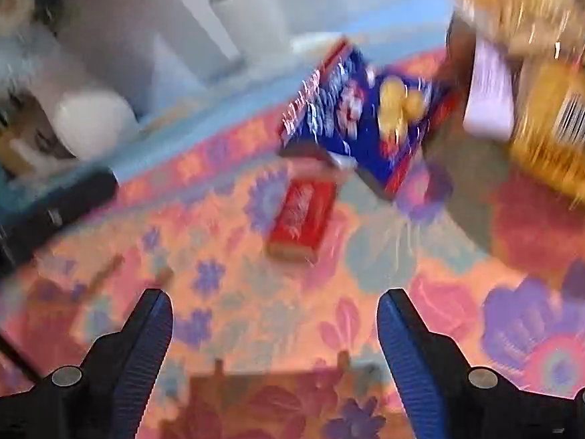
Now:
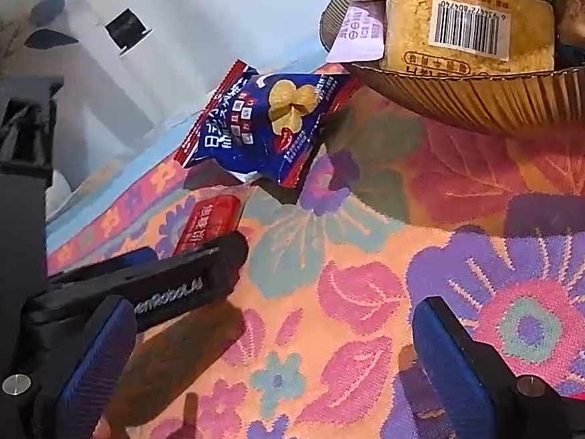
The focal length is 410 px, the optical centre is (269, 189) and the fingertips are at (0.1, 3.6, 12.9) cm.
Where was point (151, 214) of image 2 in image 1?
[239, 173]
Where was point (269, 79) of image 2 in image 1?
[380, 76]
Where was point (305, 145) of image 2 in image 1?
[407, 153]
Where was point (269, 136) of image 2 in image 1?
[376, 138]
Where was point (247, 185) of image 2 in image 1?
[344, 170]
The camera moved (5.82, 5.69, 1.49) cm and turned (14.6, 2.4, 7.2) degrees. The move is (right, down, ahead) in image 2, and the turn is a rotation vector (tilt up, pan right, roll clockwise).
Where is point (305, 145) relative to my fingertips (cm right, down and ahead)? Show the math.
Match in image 1: (407, 153)
Lens distortion: small
Without the rotation = (407, 153) rotated by (-14.6, -2.4, -7.2) degrees = (390, 242)
Shift in y = 242 - 145 = 97 px
Pixels from centre = 242 - 189 = 53 px
Depth = (focal length * move down - pixels from centre * move ahead) / shift = (410 * 5.69 - 53 * 1.49) / 97 = (2332.9 - 78.97) / 97 = 2253.93 / 97 = 23.2 cm
Right of the camera = (x - centre x) * depth / focal length = (305 - 269) * 23.2 / 410 = 2.0 cm
Down from the camera = (y - centre y) * depth / focal length = (145 - 189) * 23.2 / 410 = -2.5 cm
Offset = (right, down, depth) - fingertips = (2.0, -2.5, 23.2) - (0.1, 3.6, 12.9) = (1.9, -6.1, 10.3) cm
Is that point where the fingertips would close? no
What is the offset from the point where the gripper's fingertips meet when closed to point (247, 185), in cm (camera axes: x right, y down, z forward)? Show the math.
Match in image 1: (344, 170)
Lens distortion: small
Without the rotation = (344, 170) rotated by (-14.6, -2.4, -7.2) degrees = (331, 267)
Shift in x = 331 - 247 = 84 px
Pixels from centre = 331 - 269 = 62 px
Depth = (focal length * move right - pixels from centre * move ahead) / shift = (410 * 5.82 - 62 * 1.49) / 84 = (2386.2 - 92.38) / 84 = 2293.82 / 84 = 27.3 cm
Right of the camera = (x - centre x) * depth / focal length = (247 - 269) * 27.3 / 410 = -1.5 cm
Down from the camera = (y - centre y) * depth / focal length = (185 - 189) * 27.3 / 410 = -0.3 cm
Offset = (right, down, depth) - fingertips = (-1.5, -0.3, 27.3) - (0.1, 3.6, 12.9) = (-1.6, -3.9, 14.4) cm
Is that point where the fingertips would close? no
